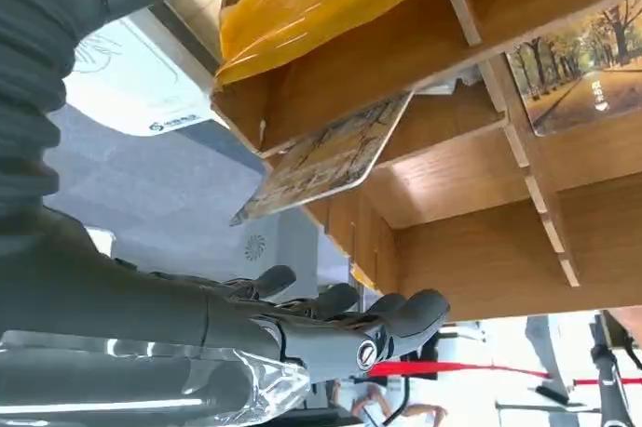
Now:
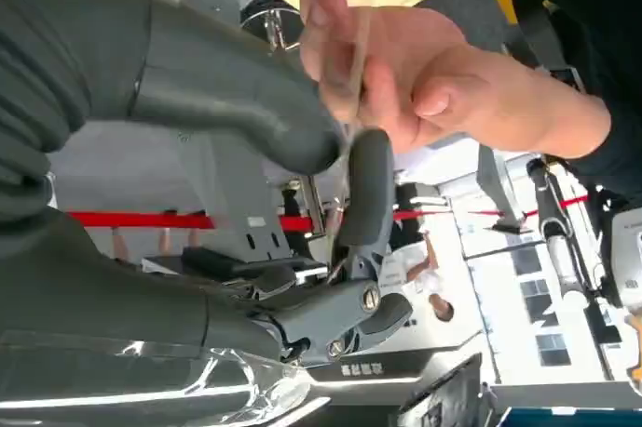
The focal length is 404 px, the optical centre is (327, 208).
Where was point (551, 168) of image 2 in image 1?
[618, 359]
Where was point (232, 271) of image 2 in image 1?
hidden
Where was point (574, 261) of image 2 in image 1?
out of view
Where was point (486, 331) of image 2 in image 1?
out of view
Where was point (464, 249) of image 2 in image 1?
[497, 395]
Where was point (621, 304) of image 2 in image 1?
out of view
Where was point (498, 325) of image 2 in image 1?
out of view
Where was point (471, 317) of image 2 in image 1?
out of view
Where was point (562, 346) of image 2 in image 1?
out of view
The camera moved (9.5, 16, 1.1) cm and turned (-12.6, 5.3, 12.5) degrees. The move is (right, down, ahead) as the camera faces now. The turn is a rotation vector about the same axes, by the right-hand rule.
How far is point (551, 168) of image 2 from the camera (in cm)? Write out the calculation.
Same point in image 1: (618, 359)
Lens distortion: small
With the camera's turn undone = (618, 359) rotated by (12.6, -5.3, -12.5) degrees = (569, 204)
Disparity in y = 204 - 168 = 36 px
Pixels from centre = 204 - 208 = -4 px
Depth = (focal length × move down - pixels from centre × move ahead) / disparity = (404 × 16 - (-4) × 1.1) / 36 = (6464 - (-4.4)) / 36 = 6468.4 / 36 = 179.7 cm
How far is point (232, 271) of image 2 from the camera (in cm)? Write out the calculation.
Same point in image 1: hidden, so can't triangulate
Depth by eye ≈ 106.7 cm
